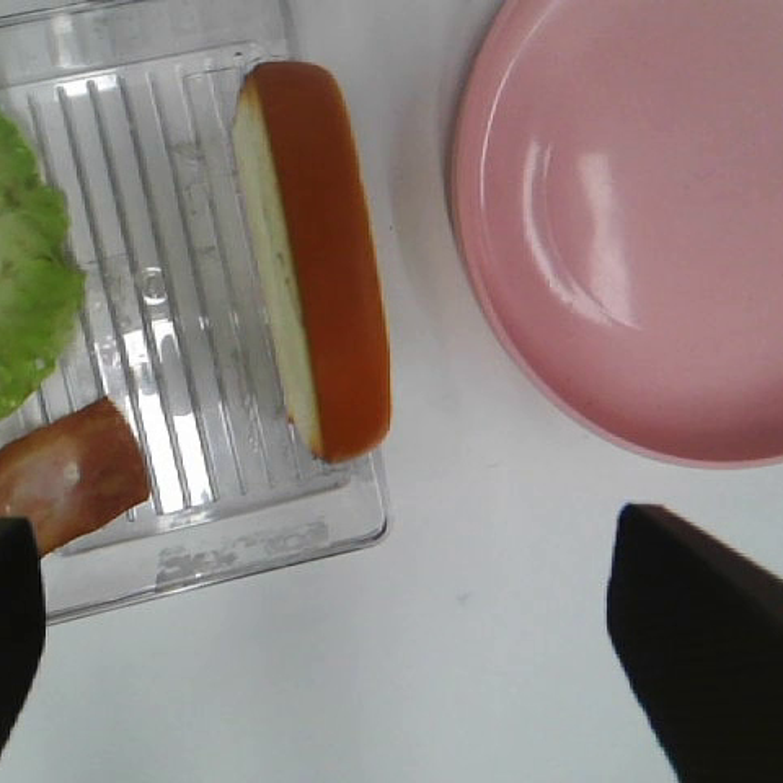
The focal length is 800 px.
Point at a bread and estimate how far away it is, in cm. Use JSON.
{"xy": [317, 278], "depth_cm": 17.2}
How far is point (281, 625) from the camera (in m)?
0.317
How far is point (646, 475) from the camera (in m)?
0.327
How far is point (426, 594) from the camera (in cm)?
32.2
